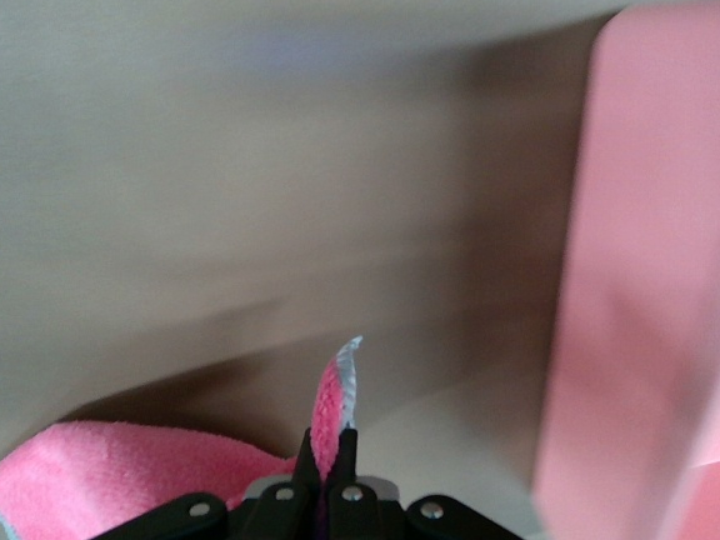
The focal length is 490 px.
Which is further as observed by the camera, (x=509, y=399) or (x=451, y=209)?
(x=509, y=399)

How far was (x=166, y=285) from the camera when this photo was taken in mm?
204

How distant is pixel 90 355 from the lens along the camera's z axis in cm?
21.2

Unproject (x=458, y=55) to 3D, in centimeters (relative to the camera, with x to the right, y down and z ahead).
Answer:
(3.7, -8.0, 18.2)

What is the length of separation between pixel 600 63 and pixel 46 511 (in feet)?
0.956

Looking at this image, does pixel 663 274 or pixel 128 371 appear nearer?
pixel 663 274

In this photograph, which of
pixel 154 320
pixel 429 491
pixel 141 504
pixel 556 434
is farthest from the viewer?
pixel 429 491

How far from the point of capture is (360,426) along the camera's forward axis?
0.864 feet

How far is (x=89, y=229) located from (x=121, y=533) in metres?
0.124

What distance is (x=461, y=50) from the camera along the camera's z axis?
0.181 metres

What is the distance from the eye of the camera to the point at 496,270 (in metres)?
0.232

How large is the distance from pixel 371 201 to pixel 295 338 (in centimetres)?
7.4

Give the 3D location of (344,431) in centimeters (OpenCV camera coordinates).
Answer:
(-0.5, 5.2, 15.3)

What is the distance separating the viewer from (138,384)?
0.734 feet

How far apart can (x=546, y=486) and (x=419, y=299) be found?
0.553 feet

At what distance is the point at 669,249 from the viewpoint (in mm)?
161

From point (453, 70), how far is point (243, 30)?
77mm

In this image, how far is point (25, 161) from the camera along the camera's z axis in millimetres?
172

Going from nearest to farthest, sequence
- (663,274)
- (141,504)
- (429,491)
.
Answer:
(663,274), (141,504), (429,491)

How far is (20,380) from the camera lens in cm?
21.1

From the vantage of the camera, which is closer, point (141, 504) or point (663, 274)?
point (663, 274)

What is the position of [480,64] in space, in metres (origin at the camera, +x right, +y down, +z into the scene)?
(0.046, -0.079, 0.185)

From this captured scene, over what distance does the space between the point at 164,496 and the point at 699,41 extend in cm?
23.9
